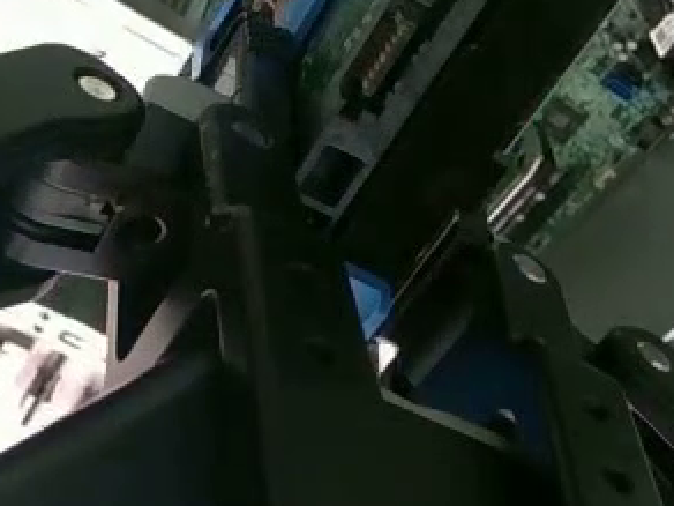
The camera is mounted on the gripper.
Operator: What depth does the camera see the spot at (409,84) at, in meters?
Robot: 0.124 meters.
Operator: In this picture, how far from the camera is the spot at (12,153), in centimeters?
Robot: 9.5 centimeters.
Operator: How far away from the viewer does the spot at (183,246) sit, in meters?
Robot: 0.115 meters.
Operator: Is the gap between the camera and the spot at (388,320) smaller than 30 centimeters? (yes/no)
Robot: Yes.
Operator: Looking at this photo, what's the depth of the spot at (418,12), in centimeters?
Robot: 12.1 centimeters.
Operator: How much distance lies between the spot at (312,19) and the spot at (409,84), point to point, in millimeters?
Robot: 39 millimeters.
